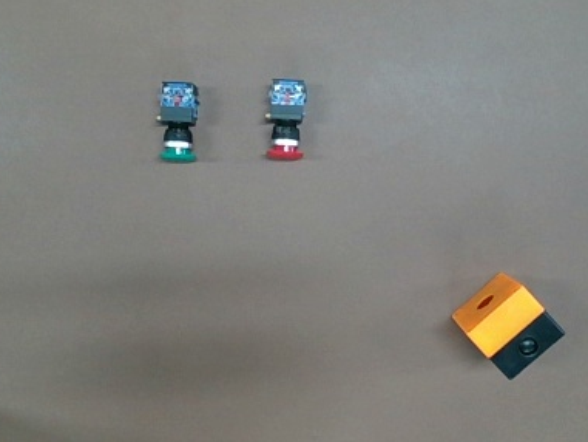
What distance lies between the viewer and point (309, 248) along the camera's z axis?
0.649m

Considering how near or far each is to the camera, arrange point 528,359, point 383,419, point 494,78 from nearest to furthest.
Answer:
point 528,359 → point 494,78 → point 383,419

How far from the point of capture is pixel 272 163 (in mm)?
643

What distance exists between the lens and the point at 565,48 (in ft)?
2.020

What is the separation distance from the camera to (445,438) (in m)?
0.663

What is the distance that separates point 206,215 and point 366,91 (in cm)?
21.5

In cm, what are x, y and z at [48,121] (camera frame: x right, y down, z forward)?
(-26.4, -10.7, 64.9)

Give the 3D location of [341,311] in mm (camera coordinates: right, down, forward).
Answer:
(53, 100, 654)

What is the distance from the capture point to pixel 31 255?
664 mm

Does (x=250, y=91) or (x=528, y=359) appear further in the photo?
(x=250, y=91)

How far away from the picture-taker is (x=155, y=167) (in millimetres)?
649

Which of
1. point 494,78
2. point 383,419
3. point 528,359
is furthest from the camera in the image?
point 383,419

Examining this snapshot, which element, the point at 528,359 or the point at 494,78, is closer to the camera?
the point at 528,359

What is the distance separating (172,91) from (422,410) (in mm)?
438

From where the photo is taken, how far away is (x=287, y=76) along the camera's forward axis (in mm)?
634

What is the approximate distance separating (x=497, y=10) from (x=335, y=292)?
33.9cm

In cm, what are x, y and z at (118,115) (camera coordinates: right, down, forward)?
(-18.8, -11.2, 64.5)

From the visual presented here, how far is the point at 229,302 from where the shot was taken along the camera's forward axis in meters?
0.659

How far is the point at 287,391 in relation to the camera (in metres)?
0.666

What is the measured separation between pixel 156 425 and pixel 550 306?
46.0 cm

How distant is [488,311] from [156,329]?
1.170ft

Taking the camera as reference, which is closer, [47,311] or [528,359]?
[528,359]

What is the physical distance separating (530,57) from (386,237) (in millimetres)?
236
